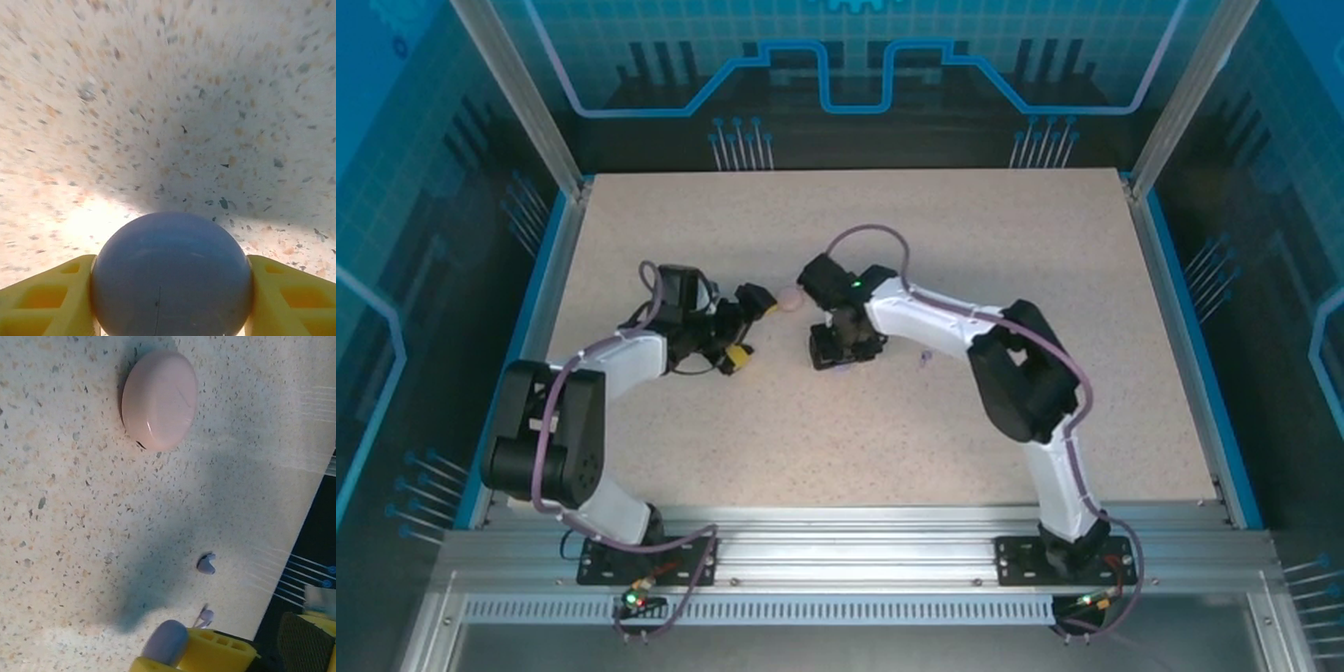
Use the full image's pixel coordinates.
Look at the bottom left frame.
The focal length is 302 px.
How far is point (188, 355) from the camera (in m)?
0.178
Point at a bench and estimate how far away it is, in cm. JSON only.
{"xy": [1, 488], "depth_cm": 11.7}
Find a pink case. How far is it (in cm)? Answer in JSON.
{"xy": [159, 399], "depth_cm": 14.0}
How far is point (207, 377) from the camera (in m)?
0.202
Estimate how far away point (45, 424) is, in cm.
12.2
